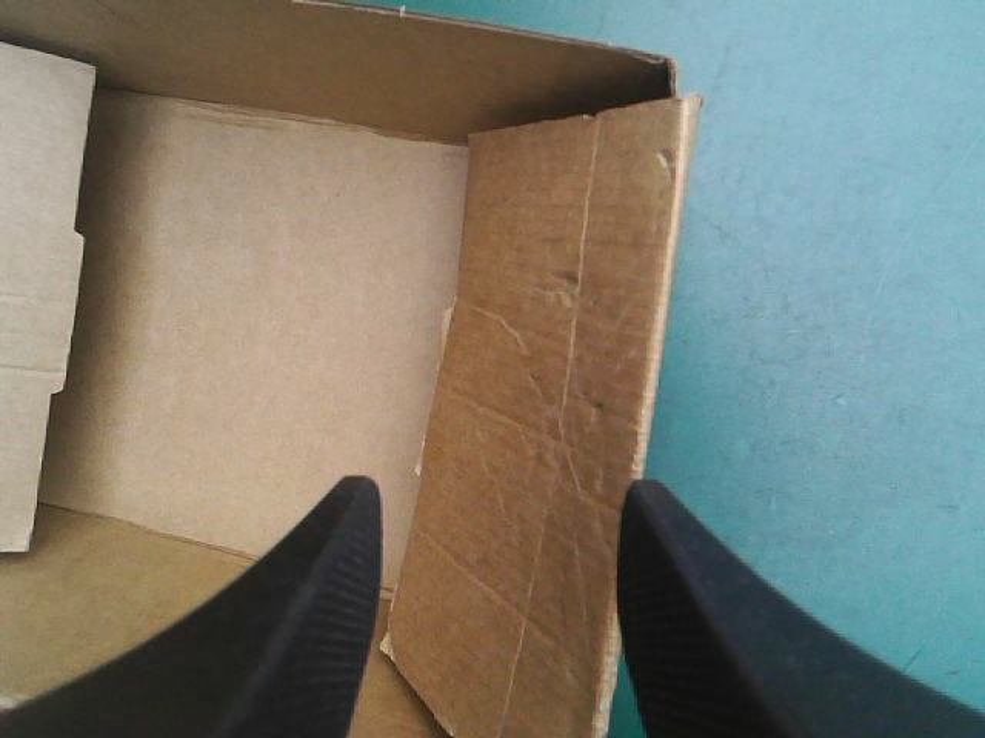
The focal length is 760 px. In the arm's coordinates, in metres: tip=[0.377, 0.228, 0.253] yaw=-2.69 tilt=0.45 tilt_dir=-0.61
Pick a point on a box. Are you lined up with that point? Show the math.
Box: pixel (340, 203)
Where the gripper would land: (557, 472)
Offset right in the image ≈ -0.098 m
Offset up in the image ≈ 0.086 m
Image right, in the arm's axes = (cos(yaw), sin(yaw)) = (cos(-2.69), sin(-2.69)) = (-0.900, -0.436)
Image up, in the arm's axes = (-sin(yaw), cos(yaw)) = (0.436, -0.900)
Move = offset right × image right + offset up × image up = -0.098 × (-0.900, -0.436) + 0.086 × (0.436, -0.900) = (0.126, -0.035) m
Goal = tip + move = (0.377, 0.228) + (0.126, -0.035) = (0.503, 0.193) m
Length of the move = √(0.126² + (-0.035)²) = 0.131 m
Lined up (within 0.02 m)? 0.131 ≥ 0.02, so no
